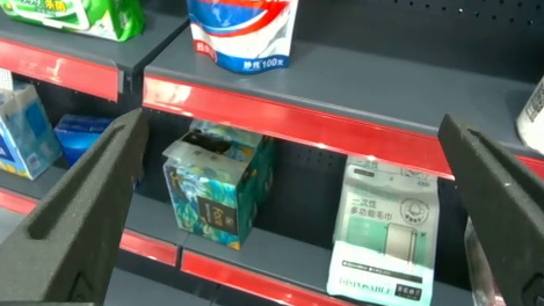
**Question:** So how far away from us is point [245, 167] in this picture? Reply in plain English.
**Answer:** Along the camera's viewing axis, point [245, 167] is 60.0 centimeters out.

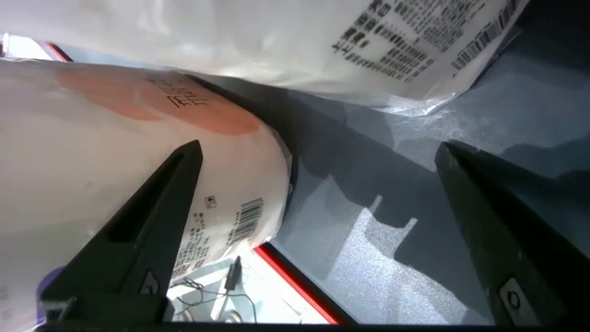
**Question:** So how far away from us is point [222, 200] in this picture? Reply in plain English.
**Answer:** Along the camera's viewing axis, point [222, 200] is 13.1 centimeters out.

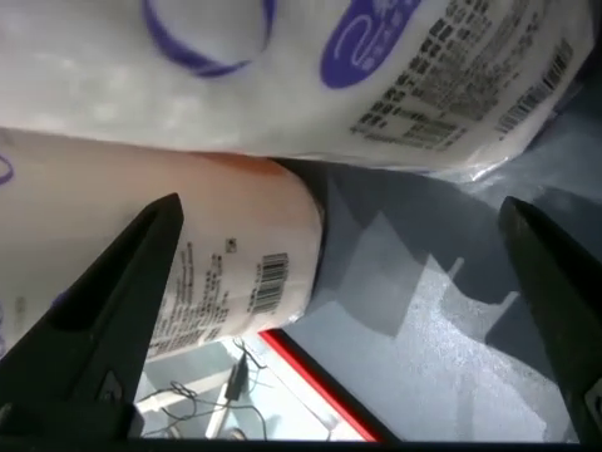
**Question:** So how far away from us is point [427, 407] in this picture? Reply in plain English.
**Answer:** Along the camera's viewing axis, point [427, 407] is 16.2 centimeters out.

